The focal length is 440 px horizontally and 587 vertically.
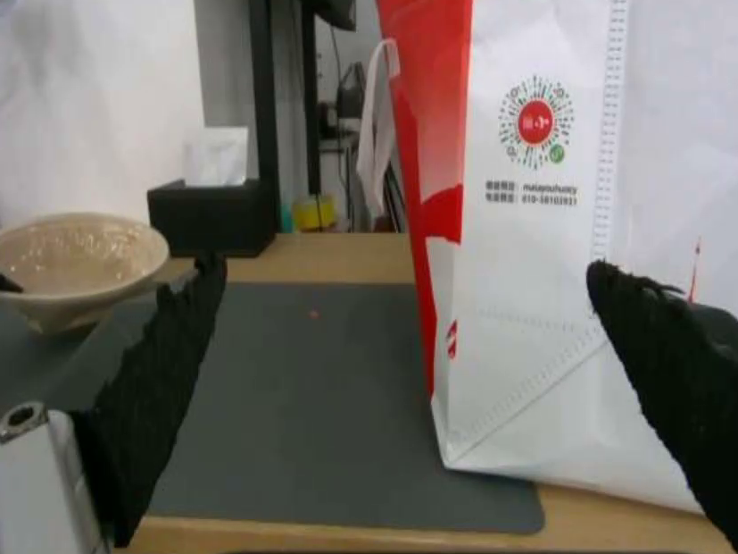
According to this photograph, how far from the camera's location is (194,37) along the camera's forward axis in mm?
883

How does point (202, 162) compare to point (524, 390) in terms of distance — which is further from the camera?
point (202, 162)

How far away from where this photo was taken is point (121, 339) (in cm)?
8.4

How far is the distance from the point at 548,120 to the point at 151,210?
2.374ft

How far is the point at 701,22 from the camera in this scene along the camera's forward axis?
246 millimetres

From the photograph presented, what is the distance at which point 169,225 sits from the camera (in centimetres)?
79.3

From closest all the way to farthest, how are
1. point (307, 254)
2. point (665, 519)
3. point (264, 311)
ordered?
point (665, 519), point (264, 311), point (307, 254)

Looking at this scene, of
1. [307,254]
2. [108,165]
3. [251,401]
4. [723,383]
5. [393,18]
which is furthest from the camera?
[108,165]

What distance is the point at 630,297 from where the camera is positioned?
104mm

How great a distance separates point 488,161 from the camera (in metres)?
0.293

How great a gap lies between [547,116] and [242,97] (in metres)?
0.954

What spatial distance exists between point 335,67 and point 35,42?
1.968 m

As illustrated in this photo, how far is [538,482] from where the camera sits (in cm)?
32.3

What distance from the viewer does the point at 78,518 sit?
6.4cm

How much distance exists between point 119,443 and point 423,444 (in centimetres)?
32.0

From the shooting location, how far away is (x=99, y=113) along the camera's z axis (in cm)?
93.3

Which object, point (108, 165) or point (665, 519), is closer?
point (665, 519)

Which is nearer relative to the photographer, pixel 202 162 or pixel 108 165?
pixel 202 162

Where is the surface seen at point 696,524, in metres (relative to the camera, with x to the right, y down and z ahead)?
(0.228, 0.129, 0.300)

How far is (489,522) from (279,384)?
0.233 m

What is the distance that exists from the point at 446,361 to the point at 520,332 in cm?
5.7

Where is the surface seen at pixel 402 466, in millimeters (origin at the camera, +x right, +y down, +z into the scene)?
(27, 115, 350)

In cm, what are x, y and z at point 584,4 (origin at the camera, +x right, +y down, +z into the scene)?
(13.7, -13.0, 27.1)
